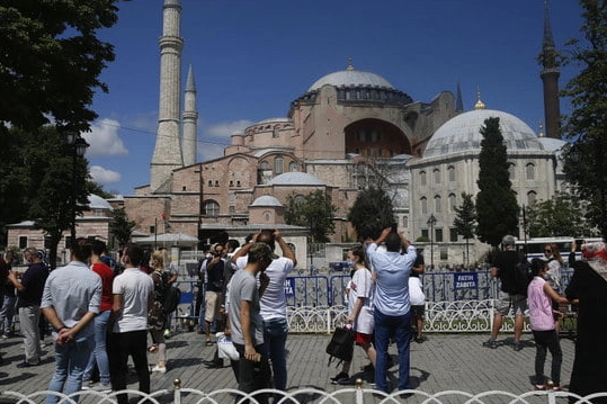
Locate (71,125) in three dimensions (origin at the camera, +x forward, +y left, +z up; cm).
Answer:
(1557, 666, 220)

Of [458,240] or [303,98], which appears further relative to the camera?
[303,98]

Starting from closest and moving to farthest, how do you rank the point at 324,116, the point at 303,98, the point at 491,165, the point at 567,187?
the point at 491,165, the point at 567,187, the point at 324,116, the point at 303,98

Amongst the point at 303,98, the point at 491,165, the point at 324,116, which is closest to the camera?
the point at 491,165

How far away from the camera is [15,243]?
3759cm

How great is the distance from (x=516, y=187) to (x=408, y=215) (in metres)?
11.5

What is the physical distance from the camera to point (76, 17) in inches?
545

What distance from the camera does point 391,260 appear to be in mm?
5643

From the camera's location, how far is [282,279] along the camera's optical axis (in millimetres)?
5452

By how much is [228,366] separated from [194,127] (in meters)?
60.6

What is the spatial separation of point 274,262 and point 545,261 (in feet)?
11.7

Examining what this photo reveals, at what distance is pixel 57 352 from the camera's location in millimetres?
4989

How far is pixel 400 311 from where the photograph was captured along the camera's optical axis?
5.57 meters

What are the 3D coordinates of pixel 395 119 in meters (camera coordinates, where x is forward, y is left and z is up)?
(65.43, -11.48, 10.19)

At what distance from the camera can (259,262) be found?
464cm

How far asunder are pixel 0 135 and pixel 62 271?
9917 mm

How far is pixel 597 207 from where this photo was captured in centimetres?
3308

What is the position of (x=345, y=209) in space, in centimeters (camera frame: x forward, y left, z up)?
(5230, -415, -78)

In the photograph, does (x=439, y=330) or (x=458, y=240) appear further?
(x=458, y=240)

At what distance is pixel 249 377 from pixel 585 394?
317 cm

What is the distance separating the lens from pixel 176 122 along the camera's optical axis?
2152 inches

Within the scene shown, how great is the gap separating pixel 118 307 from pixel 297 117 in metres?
61.9

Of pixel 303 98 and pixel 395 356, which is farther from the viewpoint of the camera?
pixel 303 98
